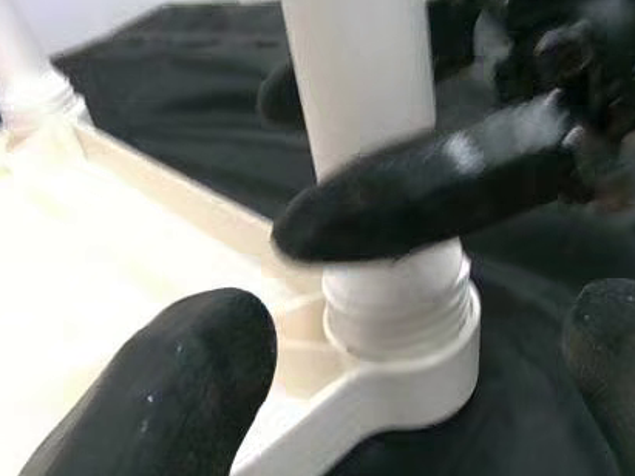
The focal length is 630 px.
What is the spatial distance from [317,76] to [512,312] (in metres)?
0.142

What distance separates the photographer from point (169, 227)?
12.55 inches

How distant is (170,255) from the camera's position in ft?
0.978

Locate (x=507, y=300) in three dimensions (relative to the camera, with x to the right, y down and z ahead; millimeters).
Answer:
(79, 26, 256)

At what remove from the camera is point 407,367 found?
19.7cm

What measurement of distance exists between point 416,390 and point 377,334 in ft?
0.086

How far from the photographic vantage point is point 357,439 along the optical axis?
21.4 cm

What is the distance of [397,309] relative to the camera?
0.609 feet

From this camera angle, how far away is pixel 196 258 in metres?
0.291

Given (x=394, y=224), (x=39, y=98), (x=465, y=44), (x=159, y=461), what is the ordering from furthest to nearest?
(x=39, y=98) → (x=465, y=44) → (x=394, y=224) → (x=159, y=461)

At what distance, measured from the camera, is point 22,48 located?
39.8cm

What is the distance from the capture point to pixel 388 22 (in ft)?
0.476

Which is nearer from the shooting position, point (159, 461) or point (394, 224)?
point (159, 461)

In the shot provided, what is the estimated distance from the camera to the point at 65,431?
0.064m

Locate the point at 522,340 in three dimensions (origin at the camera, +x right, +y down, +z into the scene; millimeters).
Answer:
(80, 40, 239)

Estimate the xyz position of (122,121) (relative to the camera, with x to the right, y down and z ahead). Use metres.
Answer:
(-0.142, -0.085, 0.484)

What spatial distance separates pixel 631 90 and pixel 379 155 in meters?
0.061

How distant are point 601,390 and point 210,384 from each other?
55 mm

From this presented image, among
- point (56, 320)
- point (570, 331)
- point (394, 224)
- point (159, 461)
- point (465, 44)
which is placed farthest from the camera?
point (56, 320)

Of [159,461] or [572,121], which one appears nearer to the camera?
[159,461]

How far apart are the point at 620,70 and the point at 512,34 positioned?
0.084 ft

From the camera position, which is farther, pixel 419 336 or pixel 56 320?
pixel 56 320

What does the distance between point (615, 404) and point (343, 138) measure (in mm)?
97
